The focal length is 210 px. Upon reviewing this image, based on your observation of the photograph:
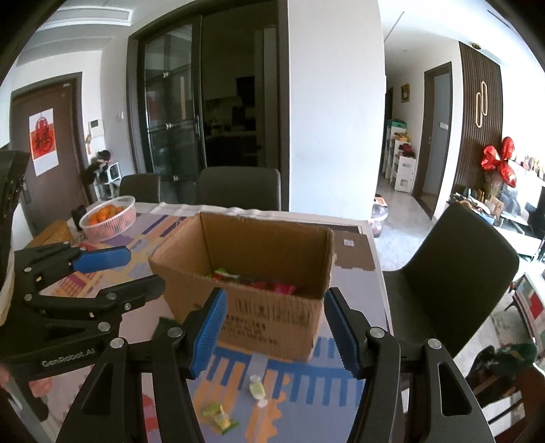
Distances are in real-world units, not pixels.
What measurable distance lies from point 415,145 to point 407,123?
1.965ft

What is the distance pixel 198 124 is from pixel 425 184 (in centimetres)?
334.2

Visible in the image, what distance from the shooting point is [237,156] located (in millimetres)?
1713

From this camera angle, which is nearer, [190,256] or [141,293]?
[141,293]

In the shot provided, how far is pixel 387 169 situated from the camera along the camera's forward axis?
3428mm

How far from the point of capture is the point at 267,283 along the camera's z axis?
1.265ft

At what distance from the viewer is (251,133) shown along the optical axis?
1571mm

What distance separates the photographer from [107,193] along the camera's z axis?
1.698m

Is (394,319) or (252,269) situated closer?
(252,269)

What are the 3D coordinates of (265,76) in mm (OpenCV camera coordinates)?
(-71, -1148, 1212)

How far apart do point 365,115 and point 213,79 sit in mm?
1225

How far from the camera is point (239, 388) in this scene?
9.15 inches

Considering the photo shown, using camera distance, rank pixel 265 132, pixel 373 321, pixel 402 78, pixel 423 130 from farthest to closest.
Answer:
pixel 402 78 → pixel 423 130 → pixel 265 132 → pixel 373 321

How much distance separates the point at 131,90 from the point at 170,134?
2.233 ft

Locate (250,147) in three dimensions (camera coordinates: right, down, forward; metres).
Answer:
(-0.212, -0.731, 1.640)

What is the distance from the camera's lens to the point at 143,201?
0.860m

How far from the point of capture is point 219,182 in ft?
2.701

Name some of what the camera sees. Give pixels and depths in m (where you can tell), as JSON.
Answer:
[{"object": "green packet", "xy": [220, 416]}, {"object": "open cardboard box", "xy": [273, 317], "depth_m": 0.214}]
